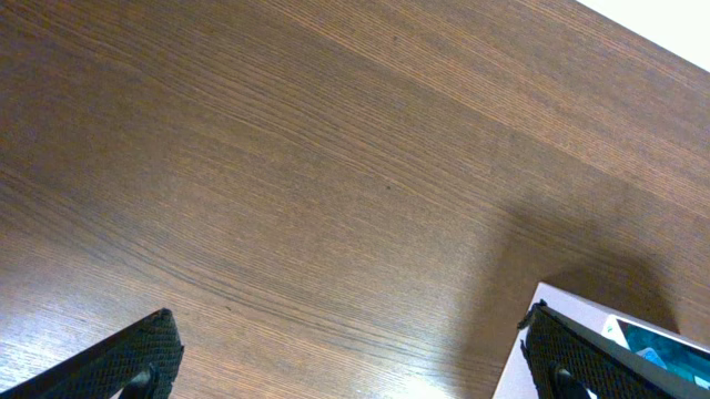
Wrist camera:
depth to pixel 362,170: 36.1 centimetres
pixel 637,44 depth value: 38.7 centimetres
viewer distance to pixel 335,62: 35.4 centimetres
pixel 601,130 camera range: 38.4 centimetres
pixel 464,329 depth from viewpoint: 37.7 centimetres
estimated depth of pixel 514,128: 37.4 centimetres
Euclidean pixel 335,62–pixel 637,44: 32.9 centimetres
